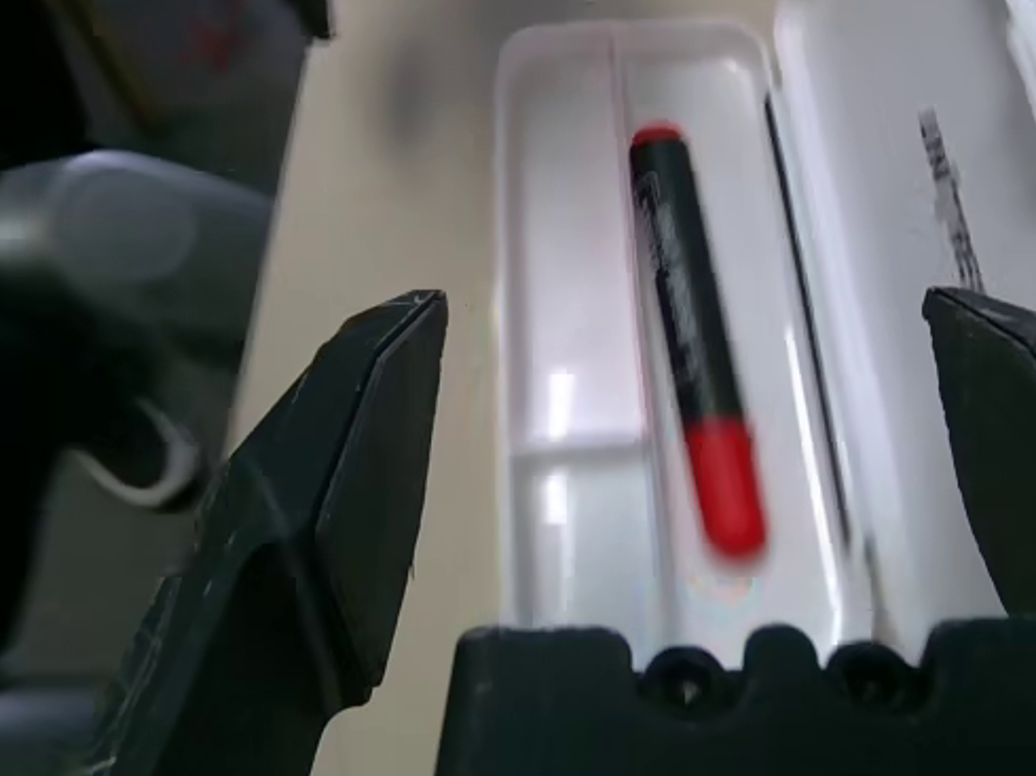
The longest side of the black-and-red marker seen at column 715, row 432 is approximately 0.122 m.
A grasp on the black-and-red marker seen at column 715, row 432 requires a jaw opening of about 0.015 m.
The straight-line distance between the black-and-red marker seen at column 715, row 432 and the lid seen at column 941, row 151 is 0.086 m.
